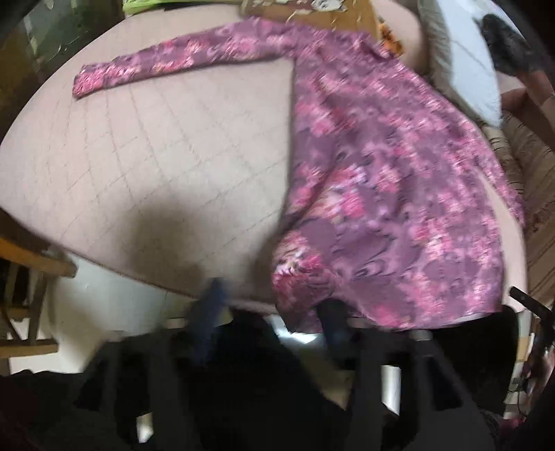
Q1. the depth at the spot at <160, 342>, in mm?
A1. I'd say 64 millimetres.

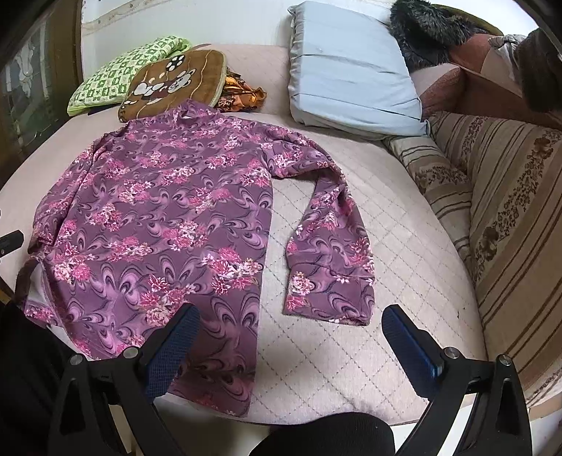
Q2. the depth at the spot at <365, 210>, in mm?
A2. I'd say 353 millimetres.

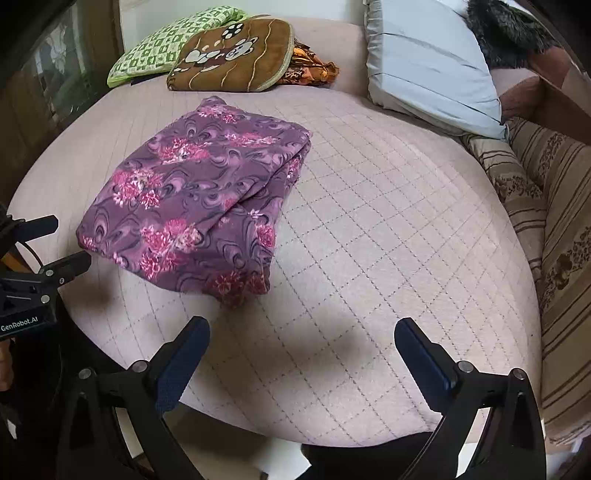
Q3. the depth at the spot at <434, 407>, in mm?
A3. I'd say 60 millimetres.

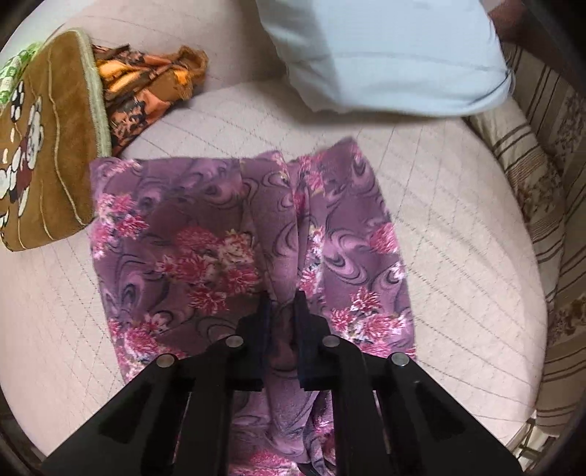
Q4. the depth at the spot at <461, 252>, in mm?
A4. I'd say 201 millimetres.

